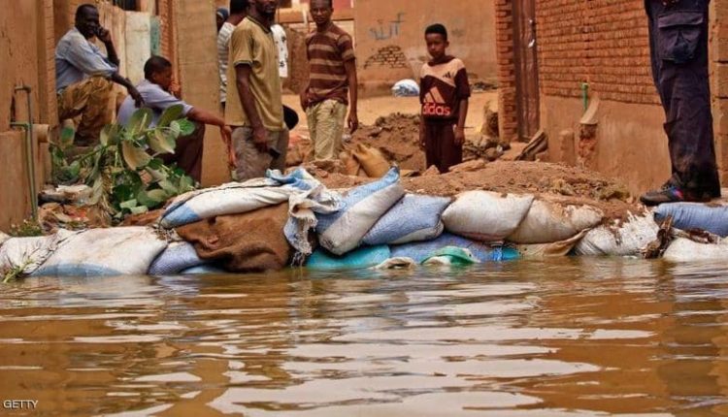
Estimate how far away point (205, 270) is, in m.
7.055
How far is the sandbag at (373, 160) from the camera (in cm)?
1271.9
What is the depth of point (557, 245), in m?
7.207
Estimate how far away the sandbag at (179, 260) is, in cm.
706.2
